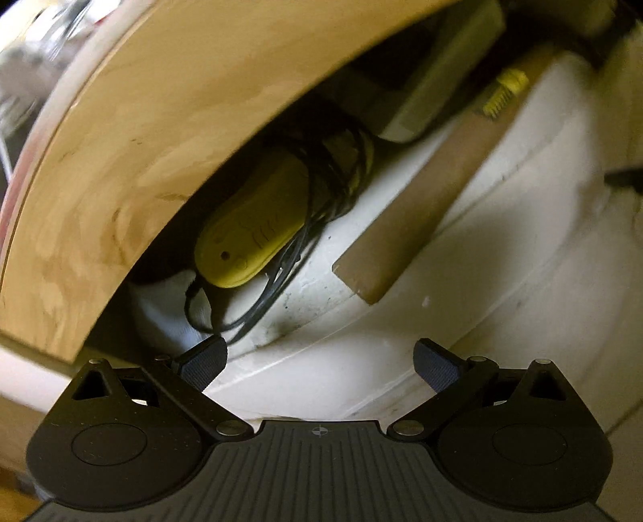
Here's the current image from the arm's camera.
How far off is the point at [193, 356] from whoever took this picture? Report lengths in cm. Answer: 10.6 centimetres
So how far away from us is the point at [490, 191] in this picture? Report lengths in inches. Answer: 5.9 inches
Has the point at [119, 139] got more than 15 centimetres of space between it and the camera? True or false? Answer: False
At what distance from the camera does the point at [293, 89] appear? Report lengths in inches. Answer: 2.8 inches
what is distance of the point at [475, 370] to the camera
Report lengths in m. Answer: 0.085 metres
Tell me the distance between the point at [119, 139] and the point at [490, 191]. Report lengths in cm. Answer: 17.7 centimetres
